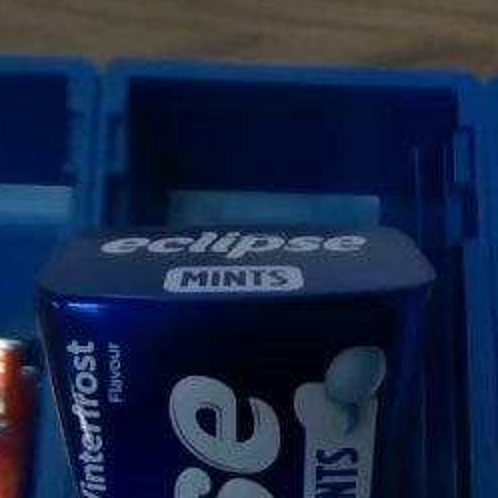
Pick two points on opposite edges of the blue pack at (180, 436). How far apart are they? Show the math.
True size ~ 3.0 cm
Endpoints: (67, 436), (389, 436)
Apparent size = 389 - 67 = 322 px
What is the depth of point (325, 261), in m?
0.06
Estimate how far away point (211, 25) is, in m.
0.26
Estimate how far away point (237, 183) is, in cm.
23.6
